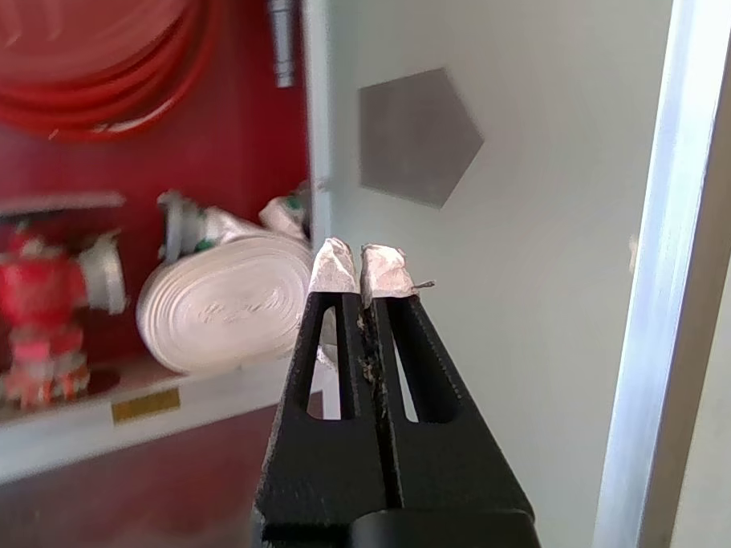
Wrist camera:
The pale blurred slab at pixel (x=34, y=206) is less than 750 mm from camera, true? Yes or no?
yes
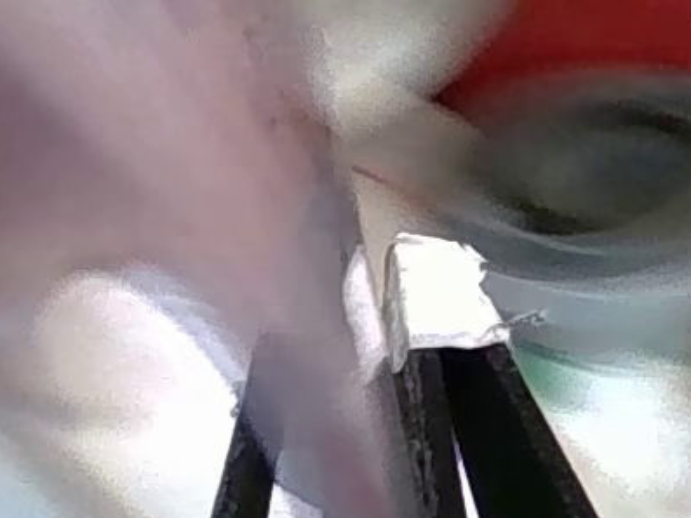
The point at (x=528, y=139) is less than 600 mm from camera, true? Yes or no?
yes
